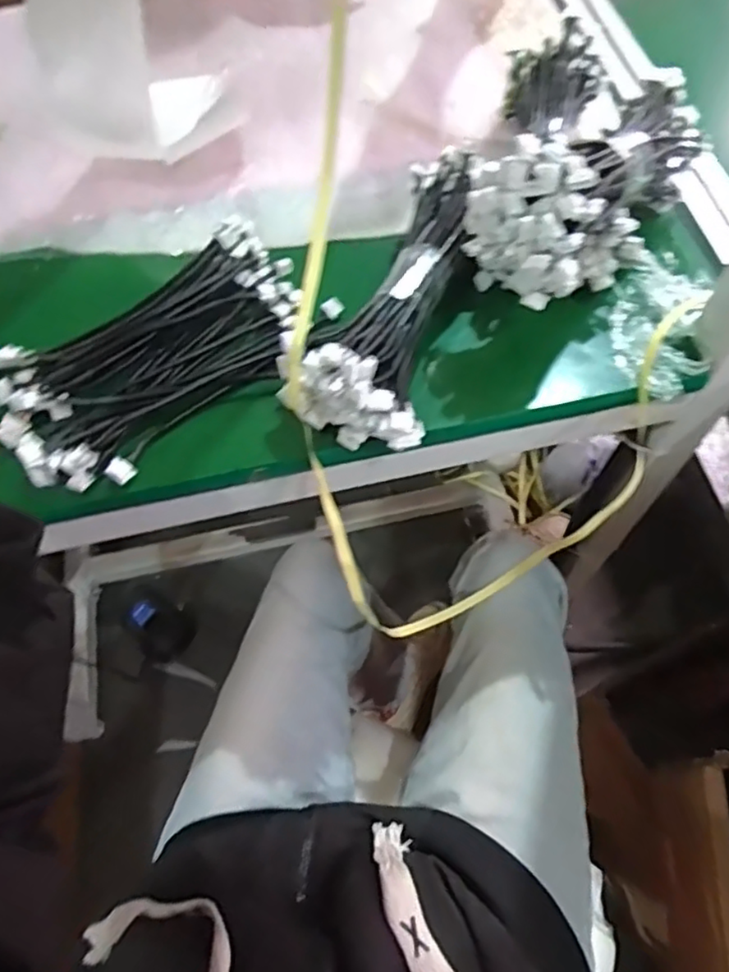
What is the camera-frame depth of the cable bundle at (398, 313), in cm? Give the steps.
Edge pixels: (416, 168), (357, 449)
Real size parallel to the image plane ≈ 19.1 cm
Apparent size = √((416 − 357)² + (449 − 168)²) = 287 px
Focal length ≈ 640 px
Depth = focal length × real size / apparent size = 640 × 19.1 / 287 = 42.6 cm
